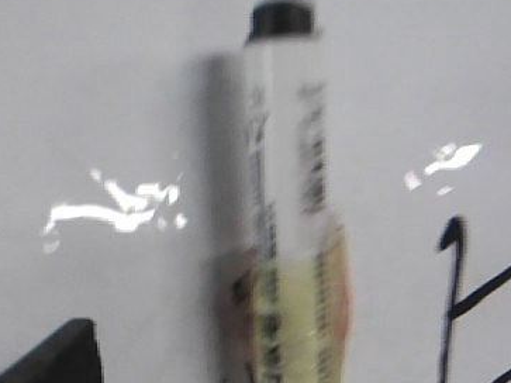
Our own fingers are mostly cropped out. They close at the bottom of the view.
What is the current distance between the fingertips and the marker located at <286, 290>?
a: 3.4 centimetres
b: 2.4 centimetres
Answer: b
